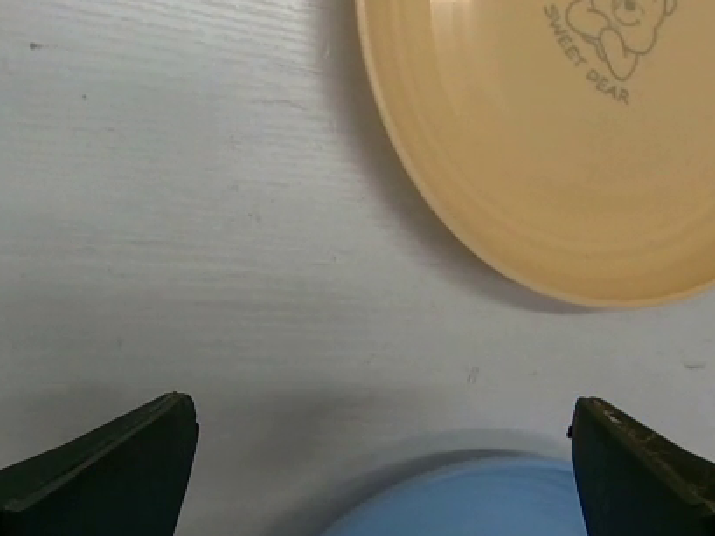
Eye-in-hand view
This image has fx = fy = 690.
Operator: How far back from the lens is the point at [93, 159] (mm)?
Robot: Roughly 205 mm.
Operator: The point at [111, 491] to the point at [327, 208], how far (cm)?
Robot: Roughly 13.0 cm.
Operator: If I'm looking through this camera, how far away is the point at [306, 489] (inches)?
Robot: Roughly 9.4 in.
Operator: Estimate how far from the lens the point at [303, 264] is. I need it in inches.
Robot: Roughly 8.9 in.
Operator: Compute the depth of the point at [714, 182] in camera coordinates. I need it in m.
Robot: Roughly 0.257 m.
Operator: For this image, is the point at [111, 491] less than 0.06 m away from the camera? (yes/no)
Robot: No.
